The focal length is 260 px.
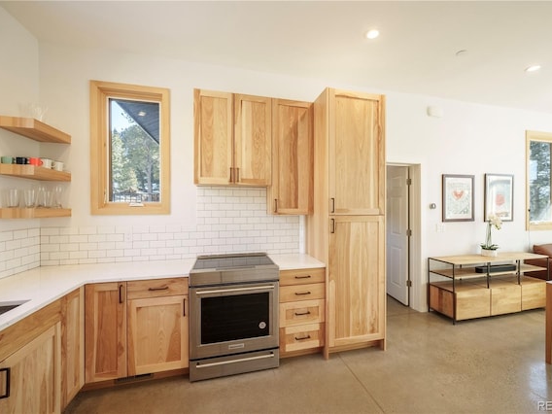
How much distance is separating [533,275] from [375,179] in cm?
370

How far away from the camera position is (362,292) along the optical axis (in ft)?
8.41

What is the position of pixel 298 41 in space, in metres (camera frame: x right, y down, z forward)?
(0.21, -1.52, 2.41)

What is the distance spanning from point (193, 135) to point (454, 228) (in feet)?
12.1

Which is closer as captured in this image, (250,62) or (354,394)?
(354,394)

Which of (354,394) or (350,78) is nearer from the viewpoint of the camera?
(354,394)

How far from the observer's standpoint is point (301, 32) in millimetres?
2288

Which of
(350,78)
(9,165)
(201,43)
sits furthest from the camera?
(350,78)

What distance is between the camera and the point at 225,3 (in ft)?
6.51

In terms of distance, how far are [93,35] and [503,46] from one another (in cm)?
376

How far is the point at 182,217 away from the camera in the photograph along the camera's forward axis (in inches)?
111

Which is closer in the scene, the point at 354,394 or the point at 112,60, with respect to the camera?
the point at 354,394

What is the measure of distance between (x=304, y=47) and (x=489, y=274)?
353 centimetres

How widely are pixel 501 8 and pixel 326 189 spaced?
75.4 inches

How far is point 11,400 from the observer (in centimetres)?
141

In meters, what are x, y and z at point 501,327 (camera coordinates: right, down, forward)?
(2.75, 1.47, 3.07)

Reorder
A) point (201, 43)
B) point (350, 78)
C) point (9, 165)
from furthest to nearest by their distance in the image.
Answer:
1. point (350, 78)
2. point (201, 43)
3. point (9, 165)

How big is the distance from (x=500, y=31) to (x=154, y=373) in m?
4.16

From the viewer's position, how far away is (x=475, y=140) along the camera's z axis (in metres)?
3.82

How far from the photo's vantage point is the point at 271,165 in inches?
106

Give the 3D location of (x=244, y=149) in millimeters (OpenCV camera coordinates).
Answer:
(-307, -574, 2645)

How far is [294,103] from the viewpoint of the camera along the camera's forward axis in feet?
9.06

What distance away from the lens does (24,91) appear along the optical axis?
2372mm
